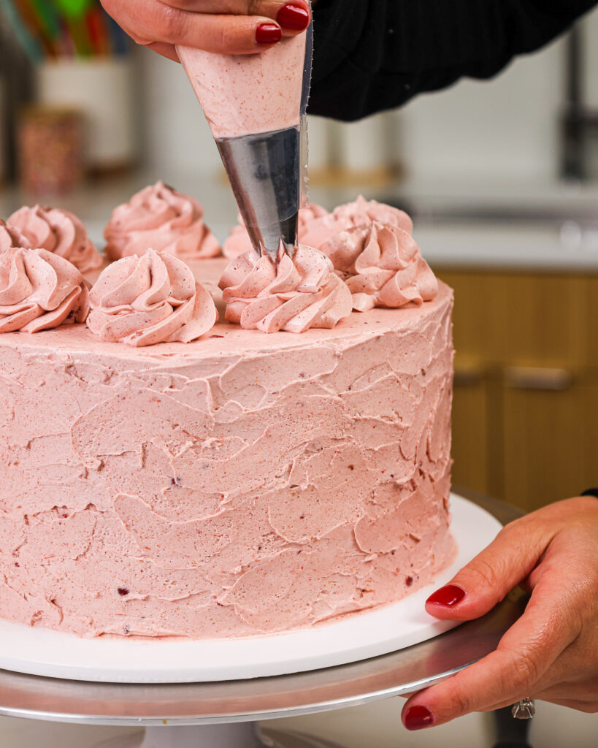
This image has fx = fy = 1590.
**Tell me how far into the scene the piping bag at x=259, y=132 sits, measured from the camera. (Unit: inches) Roughly is fine.**
23 inches

**What's the camera's distance to the spot at x=222, y=414 in inches? Roughly is fine.**
23 inches

**What is the depth value of the piped rosette at x=284, y=292 in inches? Roughly is fine.**
24 inches

**What distance separates the spot at x=259, y=353 from the piping bag at x=259, y=132 in inches? Roughly is fine.**
3 inches

**dist the spot at x=222, y=414 to the piped rosette at x=284, y=292 in inches? Roughly is fine.**
2 inches

**How far away does the spot at x=349, y=481 sit from the point where this was shot in inches? Roughly is fine.**
24 inches

